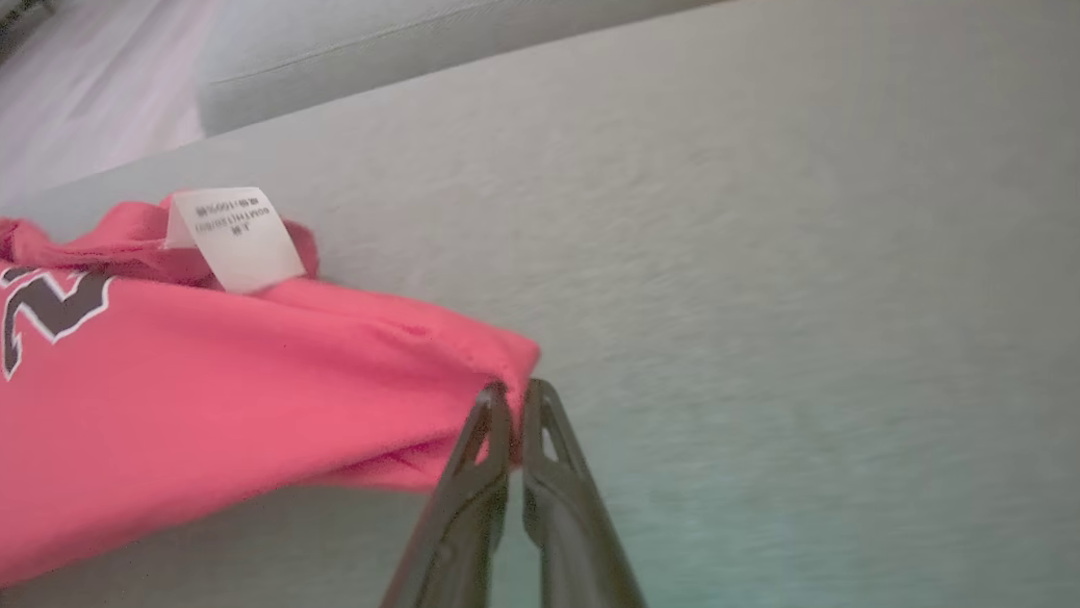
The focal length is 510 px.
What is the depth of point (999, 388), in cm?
14.5
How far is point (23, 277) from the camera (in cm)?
21.3
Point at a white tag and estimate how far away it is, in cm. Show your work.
Pixel: (224, 222)
Endpoints: (166, 243), (289, 238)
Apparent span = √((289 - 166)² + (243 - 238)²) = 123 px
Physical span ≈ 4.4 cm
Distance = focal length × physical span / apparent span = 510 × 4.4 / 123 = 18.2 cm
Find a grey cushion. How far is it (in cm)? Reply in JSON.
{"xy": [802, 198], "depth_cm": 19.6}
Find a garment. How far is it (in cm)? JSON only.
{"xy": [85, 399], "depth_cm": 16.9}
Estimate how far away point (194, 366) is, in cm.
16.7
